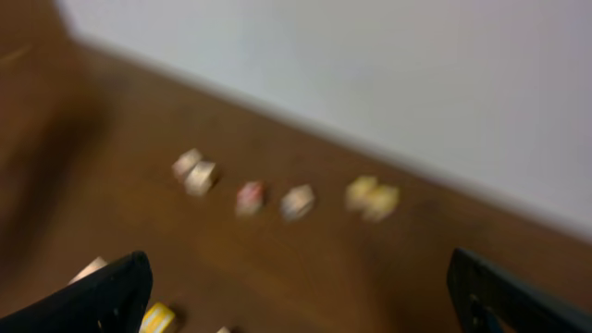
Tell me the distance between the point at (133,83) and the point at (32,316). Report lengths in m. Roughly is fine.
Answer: ~0.78 m
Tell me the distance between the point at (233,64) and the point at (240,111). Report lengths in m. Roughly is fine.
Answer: ~0.10 m
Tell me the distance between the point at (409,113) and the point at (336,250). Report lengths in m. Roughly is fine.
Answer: ~0.26 m
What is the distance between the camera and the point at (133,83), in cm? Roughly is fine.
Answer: ~72 cm
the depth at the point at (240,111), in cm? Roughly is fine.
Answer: ~66 cm
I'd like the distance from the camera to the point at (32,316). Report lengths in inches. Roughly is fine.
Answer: ~2 in
